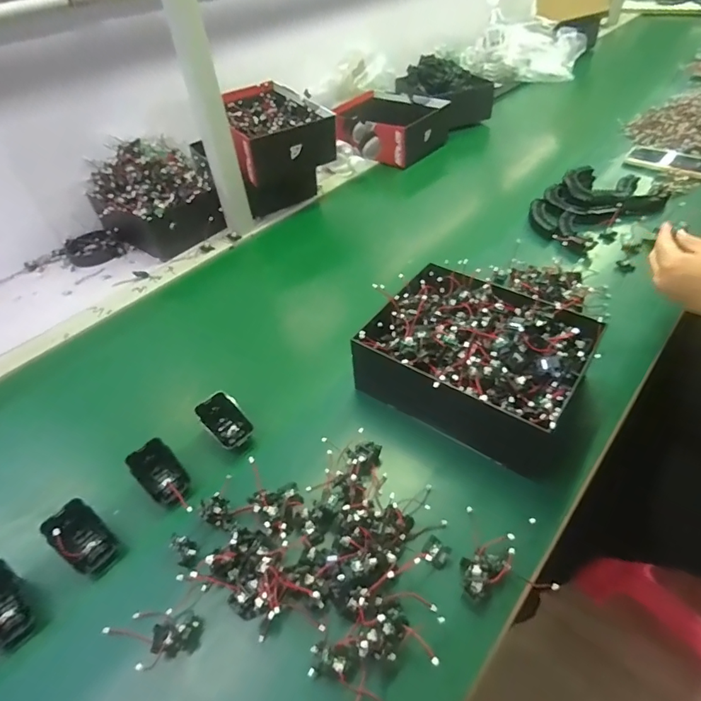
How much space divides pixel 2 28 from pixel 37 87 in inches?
3.54

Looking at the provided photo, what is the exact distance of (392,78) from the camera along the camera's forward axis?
1.324 metres

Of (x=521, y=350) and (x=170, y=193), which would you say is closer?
(x=521, y=350)

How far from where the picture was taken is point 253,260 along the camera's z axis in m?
0.821

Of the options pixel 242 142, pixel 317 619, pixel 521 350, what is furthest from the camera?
pixel 242 142

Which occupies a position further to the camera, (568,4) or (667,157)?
(568,4)

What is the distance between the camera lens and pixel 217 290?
2.596 ft

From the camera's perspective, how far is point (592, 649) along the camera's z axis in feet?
2.931

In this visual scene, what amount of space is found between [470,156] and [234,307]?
78.8 centimetres

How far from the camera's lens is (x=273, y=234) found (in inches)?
34.37

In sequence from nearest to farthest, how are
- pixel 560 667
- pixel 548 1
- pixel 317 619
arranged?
pixel 317 619 → pixel 560 667 → pixel 548 1

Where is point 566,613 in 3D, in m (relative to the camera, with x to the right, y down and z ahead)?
(0.438, 0.533, 0.932)

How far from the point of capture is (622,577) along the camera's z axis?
3.194 ft

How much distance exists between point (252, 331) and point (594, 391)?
0.538 meters

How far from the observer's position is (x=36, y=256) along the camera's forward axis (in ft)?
3.028

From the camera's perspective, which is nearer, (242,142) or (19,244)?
(242,142)

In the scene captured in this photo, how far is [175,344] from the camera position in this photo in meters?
0.747

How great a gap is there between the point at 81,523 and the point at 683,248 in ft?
2.412

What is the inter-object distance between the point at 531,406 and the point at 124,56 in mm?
910

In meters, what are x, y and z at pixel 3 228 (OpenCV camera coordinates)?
(-0.659, -0.231, 0.873)

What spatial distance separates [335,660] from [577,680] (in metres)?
0.782

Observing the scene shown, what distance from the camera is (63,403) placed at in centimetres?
64.2

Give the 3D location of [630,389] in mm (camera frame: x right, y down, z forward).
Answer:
(337, 47, 554)
